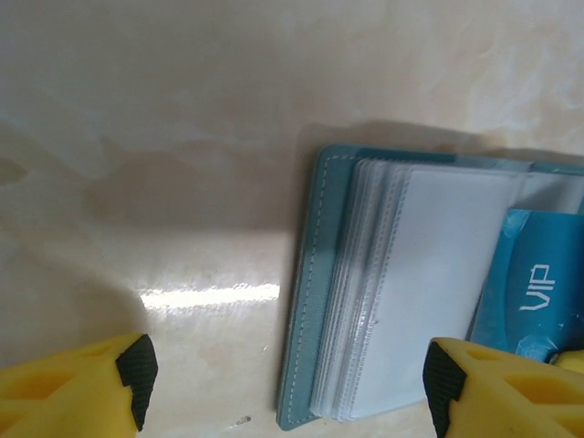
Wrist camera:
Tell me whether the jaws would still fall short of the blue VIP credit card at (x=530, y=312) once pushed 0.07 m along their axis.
No
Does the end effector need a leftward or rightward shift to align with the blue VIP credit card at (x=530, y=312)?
Right
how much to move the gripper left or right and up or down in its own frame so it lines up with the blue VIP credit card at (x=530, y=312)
Right 0.101 m and down 0.027 m
